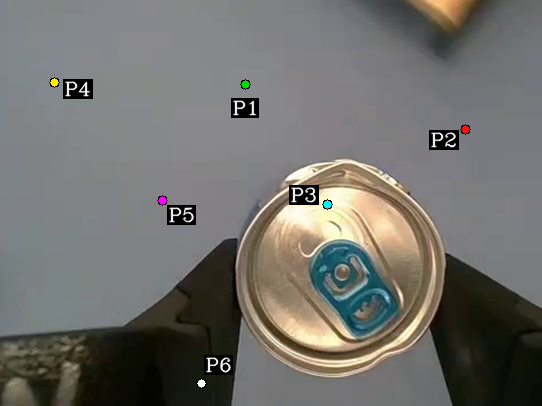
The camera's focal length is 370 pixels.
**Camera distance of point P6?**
~0.063 m.

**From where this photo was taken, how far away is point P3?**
~0.091 m.

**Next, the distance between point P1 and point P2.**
~0.164 m.

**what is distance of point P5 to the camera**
~0.291 m.

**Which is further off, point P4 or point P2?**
Point P4.

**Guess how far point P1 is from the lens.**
~0.283 m.

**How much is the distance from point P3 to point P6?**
~0.048 m.

